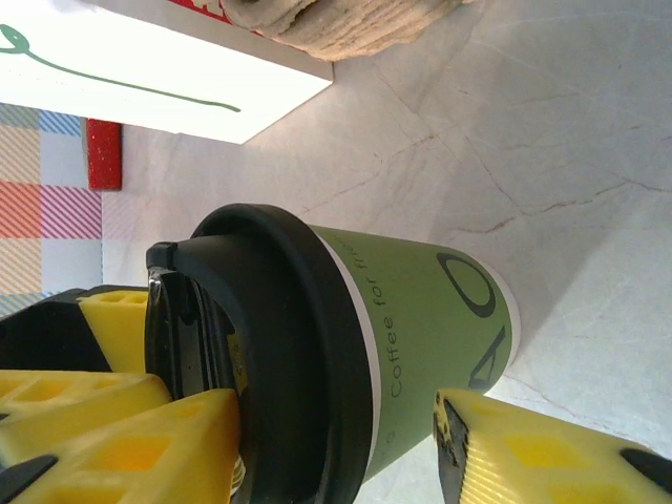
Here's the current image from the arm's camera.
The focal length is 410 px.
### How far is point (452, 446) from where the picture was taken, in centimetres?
8.2

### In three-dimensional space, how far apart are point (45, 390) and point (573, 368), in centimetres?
16.0

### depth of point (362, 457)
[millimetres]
84

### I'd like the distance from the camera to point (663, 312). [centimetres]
12.2

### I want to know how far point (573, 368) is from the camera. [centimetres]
14.0

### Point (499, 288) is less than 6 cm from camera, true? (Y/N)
N

